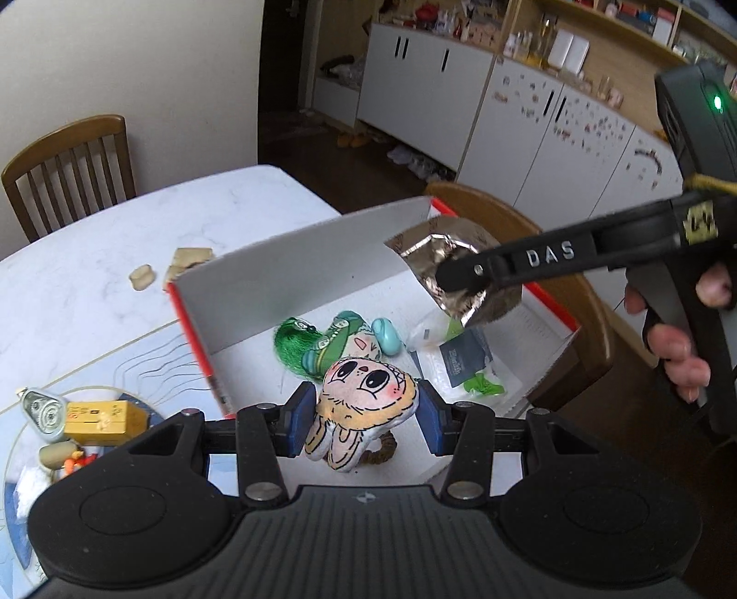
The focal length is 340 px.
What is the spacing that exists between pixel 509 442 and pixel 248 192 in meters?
0.53

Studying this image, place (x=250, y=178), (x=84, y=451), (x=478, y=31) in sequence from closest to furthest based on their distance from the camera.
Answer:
(x=84, y=451) < (x=250, y=178) < (x=478, y=31)

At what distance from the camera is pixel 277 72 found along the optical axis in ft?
7.82

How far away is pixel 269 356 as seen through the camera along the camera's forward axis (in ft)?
1.07

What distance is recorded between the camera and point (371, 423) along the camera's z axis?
5.33 inches

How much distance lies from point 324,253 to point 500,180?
5.834 feet

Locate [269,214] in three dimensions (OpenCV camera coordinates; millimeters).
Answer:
(-139, -134, 477)

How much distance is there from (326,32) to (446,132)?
1.52 metres

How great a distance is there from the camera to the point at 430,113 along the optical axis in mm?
1897

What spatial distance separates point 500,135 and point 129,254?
6.076 feet

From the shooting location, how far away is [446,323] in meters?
0.32

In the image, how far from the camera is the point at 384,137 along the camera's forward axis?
8.043 ft

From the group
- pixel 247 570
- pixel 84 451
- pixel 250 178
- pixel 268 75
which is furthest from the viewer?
pixel 268 75

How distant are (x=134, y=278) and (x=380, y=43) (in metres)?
2.37

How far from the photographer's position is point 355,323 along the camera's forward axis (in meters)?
0.32

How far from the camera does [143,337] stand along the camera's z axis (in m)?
0.31

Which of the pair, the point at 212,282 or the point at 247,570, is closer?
the point at 247,570

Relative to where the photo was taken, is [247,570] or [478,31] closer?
[247,570]

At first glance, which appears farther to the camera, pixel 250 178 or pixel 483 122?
pixel 483 122

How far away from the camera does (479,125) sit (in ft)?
5.55

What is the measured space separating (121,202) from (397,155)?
1.92 m

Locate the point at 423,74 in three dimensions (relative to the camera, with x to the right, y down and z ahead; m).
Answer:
(0.363, -1.449, 1.780)

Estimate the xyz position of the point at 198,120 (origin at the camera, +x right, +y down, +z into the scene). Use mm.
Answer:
(-598, -671, 1003)
